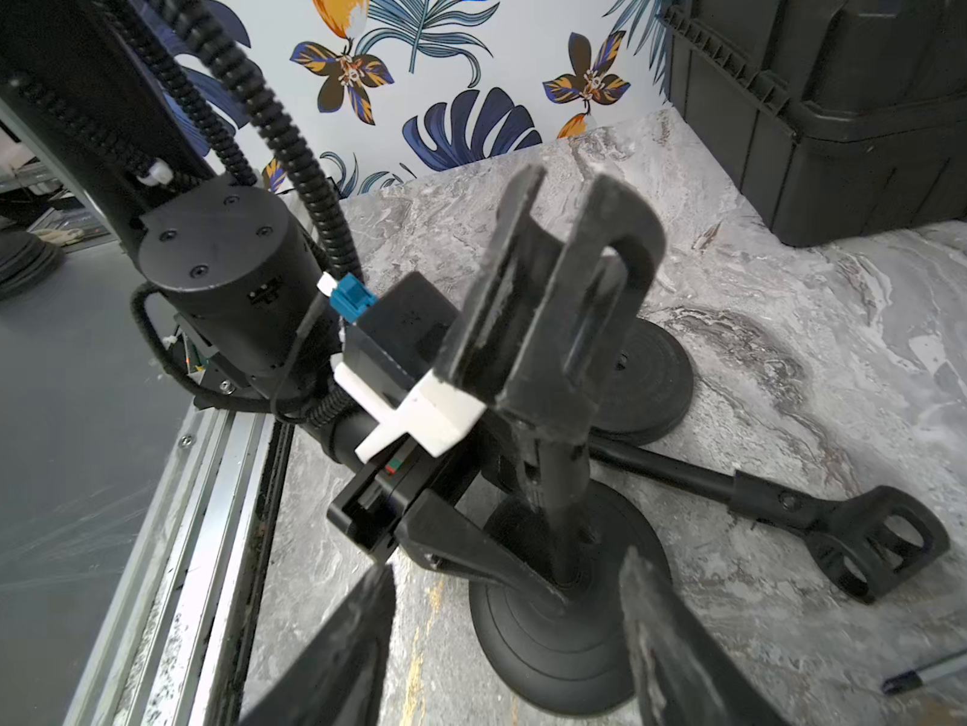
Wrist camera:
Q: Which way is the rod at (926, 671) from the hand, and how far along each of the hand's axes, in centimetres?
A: 19.4 cm to the right, then 12.1 cm down, then 4.8 cm forward
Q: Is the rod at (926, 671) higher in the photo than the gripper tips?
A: no
